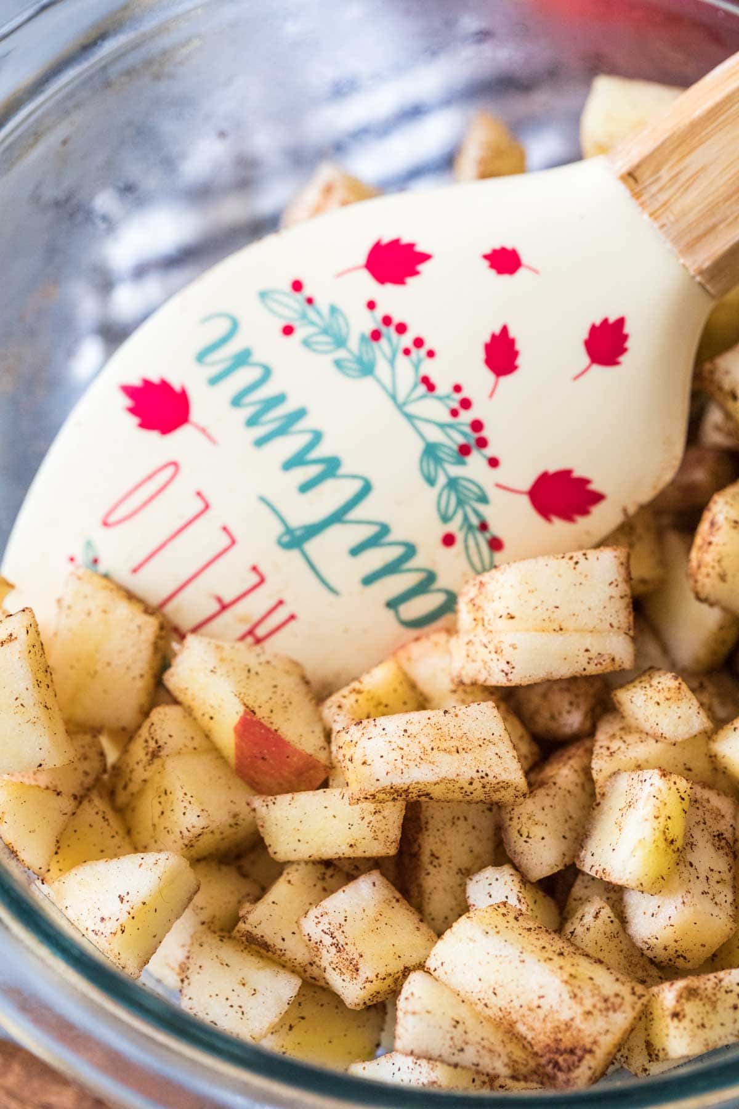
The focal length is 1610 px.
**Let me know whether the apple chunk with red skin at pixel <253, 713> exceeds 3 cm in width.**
No.

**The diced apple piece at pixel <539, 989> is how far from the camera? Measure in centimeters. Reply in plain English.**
Estimated at 18.2 cm.

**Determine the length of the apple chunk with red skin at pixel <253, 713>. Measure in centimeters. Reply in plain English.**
2.5 cm.

